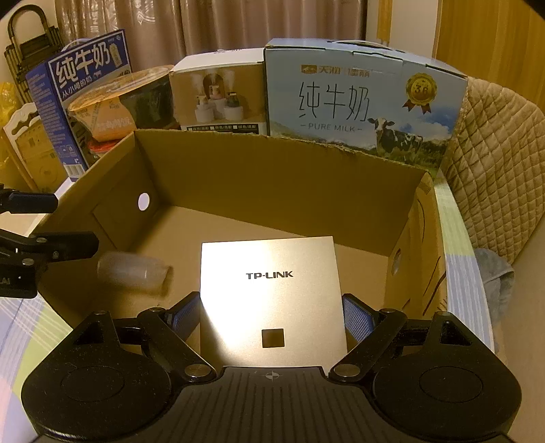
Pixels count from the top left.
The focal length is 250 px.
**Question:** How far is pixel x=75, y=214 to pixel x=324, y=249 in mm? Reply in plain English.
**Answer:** Best guess: 251mm.

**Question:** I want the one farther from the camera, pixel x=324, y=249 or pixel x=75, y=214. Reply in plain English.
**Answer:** The more distant is pixel x=75, y=214.

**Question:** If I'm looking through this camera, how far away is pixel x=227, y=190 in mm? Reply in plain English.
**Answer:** It's roughly 292mm from the lens.

